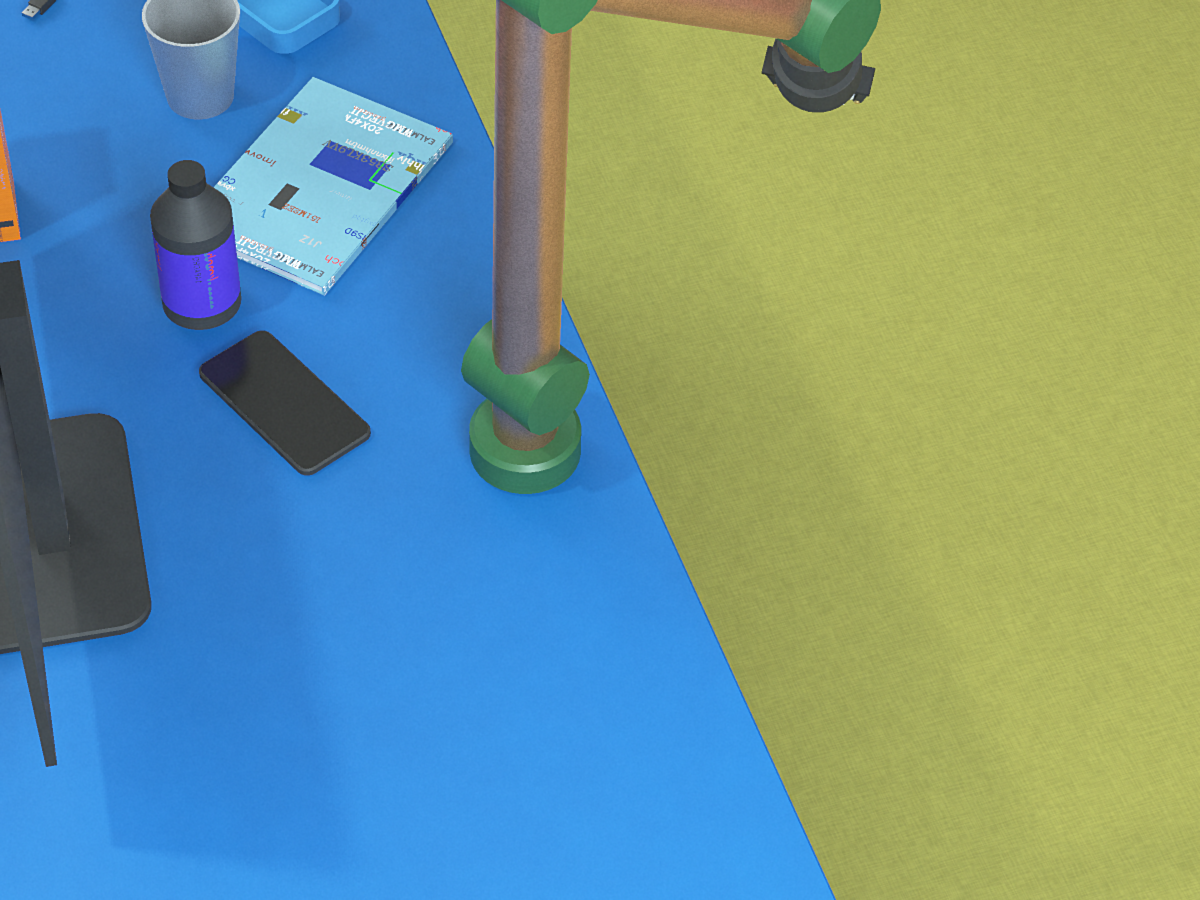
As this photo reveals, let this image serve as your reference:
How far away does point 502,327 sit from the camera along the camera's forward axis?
2268mm

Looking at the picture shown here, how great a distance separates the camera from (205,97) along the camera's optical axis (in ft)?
8.605

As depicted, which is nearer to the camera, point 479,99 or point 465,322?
point 465,322

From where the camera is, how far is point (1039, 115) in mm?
3946

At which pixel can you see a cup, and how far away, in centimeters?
[194, 53], 257.1 centimeters

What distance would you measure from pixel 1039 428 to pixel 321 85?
125.3 centimetres

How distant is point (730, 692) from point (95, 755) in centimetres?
47.5

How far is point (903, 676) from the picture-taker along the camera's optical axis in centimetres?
336.5

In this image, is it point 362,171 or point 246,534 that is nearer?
point 246,534

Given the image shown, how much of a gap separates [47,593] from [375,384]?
1.078 ft

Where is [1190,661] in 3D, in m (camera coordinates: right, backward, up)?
(0.666, -3.386, -0.238)

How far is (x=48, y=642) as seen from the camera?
7.459 ft

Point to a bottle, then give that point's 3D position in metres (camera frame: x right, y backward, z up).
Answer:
(195, 250), at (-0.325, -2.415, 0.160)

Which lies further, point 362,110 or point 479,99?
point 479,99

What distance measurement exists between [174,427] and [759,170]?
158.8cm

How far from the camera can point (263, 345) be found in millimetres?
2467

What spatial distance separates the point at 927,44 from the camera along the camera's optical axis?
13.219 feet

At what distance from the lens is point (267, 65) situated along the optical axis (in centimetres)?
269.2

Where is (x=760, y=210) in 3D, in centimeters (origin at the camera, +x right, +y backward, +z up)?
(20.4, -382.5, 30.5)
